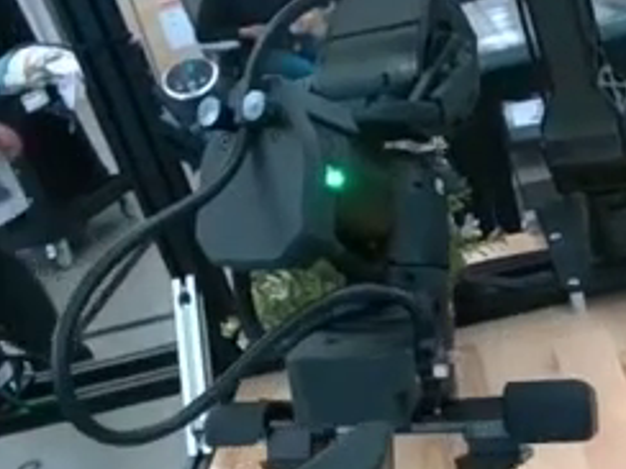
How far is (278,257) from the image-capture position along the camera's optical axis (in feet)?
1.09

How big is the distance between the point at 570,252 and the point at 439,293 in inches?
15.59

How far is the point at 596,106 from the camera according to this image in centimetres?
61.6

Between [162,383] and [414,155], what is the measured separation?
47.2 cm

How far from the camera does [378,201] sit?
0.36 m

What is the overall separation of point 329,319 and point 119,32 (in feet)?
1.31

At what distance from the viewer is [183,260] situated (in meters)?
0.73

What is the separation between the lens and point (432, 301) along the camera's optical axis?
37.4cm

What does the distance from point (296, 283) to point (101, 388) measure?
1.105 feet

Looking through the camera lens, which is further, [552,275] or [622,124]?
[552,275]

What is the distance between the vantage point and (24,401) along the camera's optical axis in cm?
83.1

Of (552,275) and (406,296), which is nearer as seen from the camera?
(406,296)

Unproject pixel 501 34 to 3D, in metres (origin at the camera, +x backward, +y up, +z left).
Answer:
(-1.155, 0.278, -0.265)

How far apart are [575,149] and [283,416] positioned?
0.36 meters

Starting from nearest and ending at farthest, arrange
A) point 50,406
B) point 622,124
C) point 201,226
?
point 201,226 → point 622,124 → point 50,406

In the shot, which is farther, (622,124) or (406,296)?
(622,124)

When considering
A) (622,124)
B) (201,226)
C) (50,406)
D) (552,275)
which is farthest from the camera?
(50,406)

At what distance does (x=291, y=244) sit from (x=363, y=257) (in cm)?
4.4

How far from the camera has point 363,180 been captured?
35.1cm

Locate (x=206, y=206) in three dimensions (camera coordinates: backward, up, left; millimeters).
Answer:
(-355, 11, 42)

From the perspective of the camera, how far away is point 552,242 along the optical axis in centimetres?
76.6

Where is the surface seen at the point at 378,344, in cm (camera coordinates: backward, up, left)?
(-33.5, -4.5, -2.7)

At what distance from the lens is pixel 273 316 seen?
57.9 cm
